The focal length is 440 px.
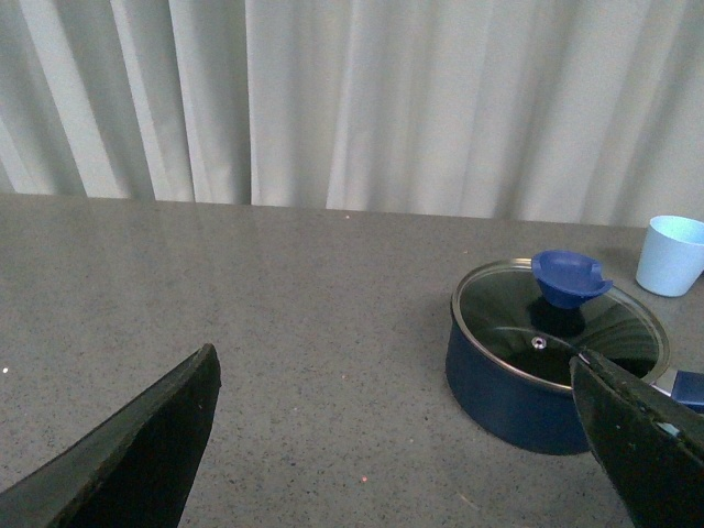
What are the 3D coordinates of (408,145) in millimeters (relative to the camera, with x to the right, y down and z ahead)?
(90, -196, 690)

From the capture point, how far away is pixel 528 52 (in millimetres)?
596

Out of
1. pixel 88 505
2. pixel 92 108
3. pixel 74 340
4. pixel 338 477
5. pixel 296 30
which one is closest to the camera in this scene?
pixel 88 505

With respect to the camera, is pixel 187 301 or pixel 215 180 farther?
pixel 215 180

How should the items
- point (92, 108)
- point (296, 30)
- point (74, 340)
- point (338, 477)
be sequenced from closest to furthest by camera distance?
point (338, 477)
point (74, 340)
point (296, 30)
point (92, 108)

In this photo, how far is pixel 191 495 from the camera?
0.32 metres

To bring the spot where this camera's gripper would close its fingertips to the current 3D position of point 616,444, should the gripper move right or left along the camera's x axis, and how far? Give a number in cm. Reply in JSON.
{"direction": "right", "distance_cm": 4.3}

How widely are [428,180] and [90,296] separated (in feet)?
1.66

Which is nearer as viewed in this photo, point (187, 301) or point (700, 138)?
point (187, 301)

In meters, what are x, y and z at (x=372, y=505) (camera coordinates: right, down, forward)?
(0.015, 0.168, 0.313)

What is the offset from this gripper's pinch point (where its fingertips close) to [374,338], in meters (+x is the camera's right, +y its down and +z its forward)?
(0.016, 0.050, 0.364)

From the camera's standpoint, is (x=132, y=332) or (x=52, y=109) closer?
(x=132, y=332)

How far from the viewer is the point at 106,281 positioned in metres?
0.56

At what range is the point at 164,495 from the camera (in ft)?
0.26

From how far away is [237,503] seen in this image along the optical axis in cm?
31.2

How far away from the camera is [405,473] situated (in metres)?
0.34

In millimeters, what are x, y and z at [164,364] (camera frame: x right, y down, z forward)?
(-184, 93, 430)

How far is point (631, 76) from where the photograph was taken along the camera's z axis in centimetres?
59.9

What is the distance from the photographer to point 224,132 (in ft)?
2.23

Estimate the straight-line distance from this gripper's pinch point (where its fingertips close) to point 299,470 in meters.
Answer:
0.27

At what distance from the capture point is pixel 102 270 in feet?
1.90

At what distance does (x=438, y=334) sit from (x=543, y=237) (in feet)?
1.02

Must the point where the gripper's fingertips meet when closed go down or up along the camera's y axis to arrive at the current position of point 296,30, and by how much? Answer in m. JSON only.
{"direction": "up", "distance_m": 0.350}

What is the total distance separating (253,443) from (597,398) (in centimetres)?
31.3

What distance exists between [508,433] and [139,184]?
27.63 inches

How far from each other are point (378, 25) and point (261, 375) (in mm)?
479

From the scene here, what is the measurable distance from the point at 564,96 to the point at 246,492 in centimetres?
62.9
